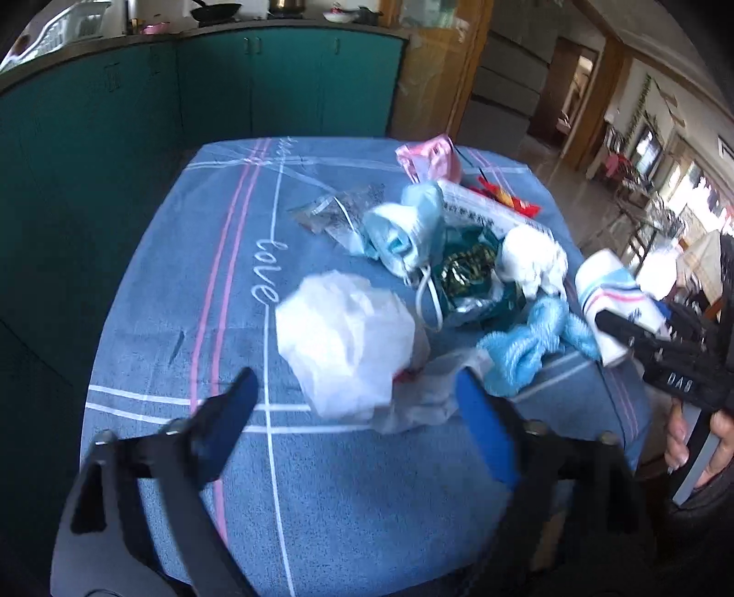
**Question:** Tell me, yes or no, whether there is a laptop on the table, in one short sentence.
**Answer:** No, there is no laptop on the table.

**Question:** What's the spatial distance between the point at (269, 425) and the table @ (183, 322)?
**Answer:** About 93mm apart.

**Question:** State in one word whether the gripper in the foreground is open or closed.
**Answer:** Open

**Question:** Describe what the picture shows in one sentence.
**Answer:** A gripper reaches over a table with a blue striped cloth, on which crumpled white material, light blue cloths and assorted packets are piled, with green kitchen cabinets behind.

